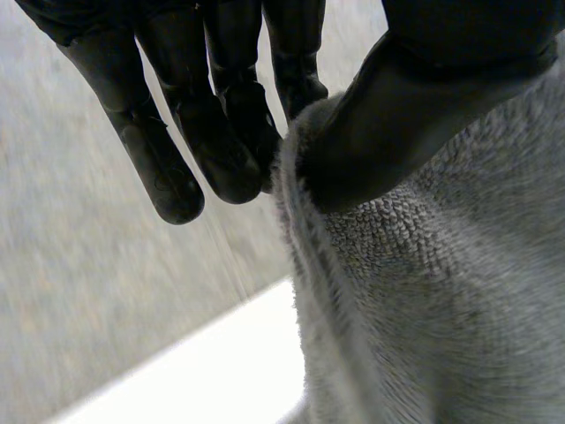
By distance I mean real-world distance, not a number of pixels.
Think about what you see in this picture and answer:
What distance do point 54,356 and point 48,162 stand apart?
0.950 ft

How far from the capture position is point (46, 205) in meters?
0.513

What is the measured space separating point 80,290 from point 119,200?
151 mm

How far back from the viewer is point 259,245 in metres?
0.693

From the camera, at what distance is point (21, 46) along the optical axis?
0.505m

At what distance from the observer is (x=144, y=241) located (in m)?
0.582

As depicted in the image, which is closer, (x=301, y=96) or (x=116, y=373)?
(x=301, y=96)

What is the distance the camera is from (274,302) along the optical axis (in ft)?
2.098

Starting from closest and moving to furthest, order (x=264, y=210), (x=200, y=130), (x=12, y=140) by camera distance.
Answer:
(x=200, y=130), (x=12, y=140), (x=264, y=210)

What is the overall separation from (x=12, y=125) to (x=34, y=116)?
0.031 meters

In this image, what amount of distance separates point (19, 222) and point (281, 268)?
0.447 metres

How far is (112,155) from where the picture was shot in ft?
1.843

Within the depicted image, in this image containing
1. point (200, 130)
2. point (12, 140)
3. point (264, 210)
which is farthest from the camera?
point (264, 210)

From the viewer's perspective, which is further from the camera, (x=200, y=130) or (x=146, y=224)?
(x=146, y=224)

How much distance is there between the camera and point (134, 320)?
57.0cm

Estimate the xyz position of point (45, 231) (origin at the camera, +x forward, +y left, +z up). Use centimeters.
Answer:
(51.1, 35.4, -2.5)

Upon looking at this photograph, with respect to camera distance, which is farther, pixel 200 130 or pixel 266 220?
pixel 266 220

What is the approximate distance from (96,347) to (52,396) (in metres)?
0.083

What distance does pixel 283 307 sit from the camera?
0.613m

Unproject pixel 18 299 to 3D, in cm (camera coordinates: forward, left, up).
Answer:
(49.2, 38.0, -12.1)

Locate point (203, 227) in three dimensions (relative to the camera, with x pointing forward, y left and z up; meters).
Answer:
(0.635, 0.146, -0.023)

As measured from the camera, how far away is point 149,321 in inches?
22.90

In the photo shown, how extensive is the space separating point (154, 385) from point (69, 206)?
11.86 inches
